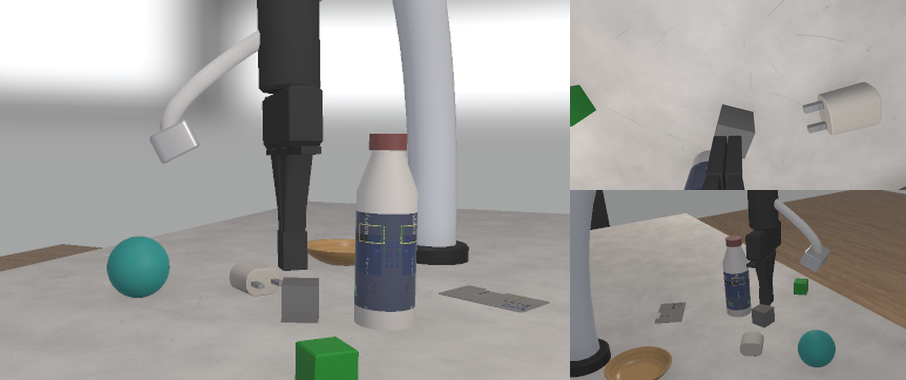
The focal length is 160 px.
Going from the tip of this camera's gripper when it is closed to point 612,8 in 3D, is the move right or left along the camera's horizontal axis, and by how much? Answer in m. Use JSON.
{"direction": "left", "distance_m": 0.083}

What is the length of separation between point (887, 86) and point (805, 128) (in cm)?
7.6

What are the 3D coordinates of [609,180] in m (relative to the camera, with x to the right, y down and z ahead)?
(-0.164, 0.108, 0.209)

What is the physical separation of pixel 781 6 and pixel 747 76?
5.7cm

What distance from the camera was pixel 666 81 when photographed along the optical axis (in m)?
0.144

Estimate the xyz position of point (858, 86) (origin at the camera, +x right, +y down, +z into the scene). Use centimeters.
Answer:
(9.3, -0.6, 12.6)

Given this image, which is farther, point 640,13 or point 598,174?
point 598,174

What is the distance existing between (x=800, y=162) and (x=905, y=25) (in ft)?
0.495

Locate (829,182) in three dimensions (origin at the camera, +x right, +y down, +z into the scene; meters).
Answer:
(0.111, 0.105, 0.198)

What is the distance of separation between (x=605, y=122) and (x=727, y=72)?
138 mm

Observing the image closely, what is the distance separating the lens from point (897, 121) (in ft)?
0.508

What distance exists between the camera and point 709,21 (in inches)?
4.73

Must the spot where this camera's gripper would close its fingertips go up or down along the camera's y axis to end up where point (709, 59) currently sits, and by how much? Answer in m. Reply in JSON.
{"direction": "up", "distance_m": 0.066}

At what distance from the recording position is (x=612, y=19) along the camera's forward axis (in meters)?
0.122

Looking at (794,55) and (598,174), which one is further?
(598,174)

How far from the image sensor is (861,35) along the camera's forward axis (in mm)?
121

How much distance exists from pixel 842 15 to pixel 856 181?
0.191 m

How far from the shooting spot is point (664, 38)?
127mm

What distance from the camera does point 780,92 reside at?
5.70 inches

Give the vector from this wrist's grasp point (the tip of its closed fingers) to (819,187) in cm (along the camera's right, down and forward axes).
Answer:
(10.9, 7.7, 8.3)

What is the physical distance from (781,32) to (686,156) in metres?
0.161

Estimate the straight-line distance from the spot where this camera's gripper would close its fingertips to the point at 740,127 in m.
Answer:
0.018

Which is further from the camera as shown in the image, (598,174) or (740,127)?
(598,174)

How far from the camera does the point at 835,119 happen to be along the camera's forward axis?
0.125 meters

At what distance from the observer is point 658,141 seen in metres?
0.176
